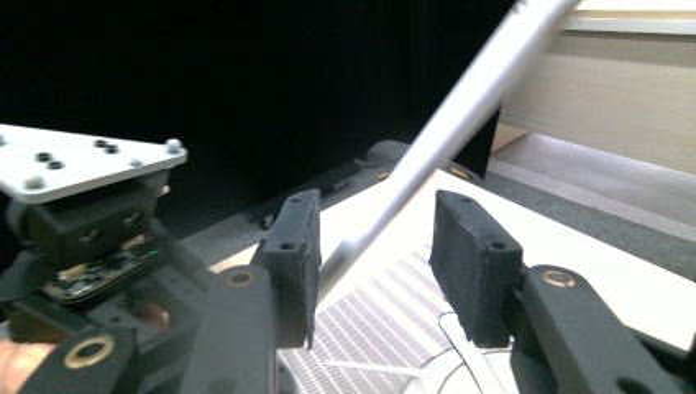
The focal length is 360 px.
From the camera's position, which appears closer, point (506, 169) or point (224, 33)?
point (224, 33)

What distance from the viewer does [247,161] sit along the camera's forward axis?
53.78 inches

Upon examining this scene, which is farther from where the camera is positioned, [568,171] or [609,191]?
[568,171]

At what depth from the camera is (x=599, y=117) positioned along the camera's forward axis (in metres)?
1.35

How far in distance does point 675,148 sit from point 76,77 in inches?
73.40

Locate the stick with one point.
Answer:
[458,115]

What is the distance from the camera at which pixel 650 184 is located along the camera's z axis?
5.159ft

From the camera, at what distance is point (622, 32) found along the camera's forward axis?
1188mm

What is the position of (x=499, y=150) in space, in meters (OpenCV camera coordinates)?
(0.860, -0.256, 2.003)

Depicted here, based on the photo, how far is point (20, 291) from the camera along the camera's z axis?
14.3 centimetres

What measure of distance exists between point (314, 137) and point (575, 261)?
122.6cm

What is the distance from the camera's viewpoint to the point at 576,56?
1334 millimetres

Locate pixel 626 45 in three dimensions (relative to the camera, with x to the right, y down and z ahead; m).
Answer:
(0.947, -0.511, 1.200)

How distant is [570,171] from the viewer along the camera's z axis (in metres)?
1.74

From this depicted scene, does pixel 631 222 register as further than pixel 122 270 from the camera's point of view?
Yes

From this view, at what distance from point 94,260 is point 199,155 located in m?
1.16

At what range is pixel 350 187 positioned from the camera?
173.5 cm

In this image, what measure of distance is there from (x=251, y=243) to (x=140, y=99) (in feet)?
2.40
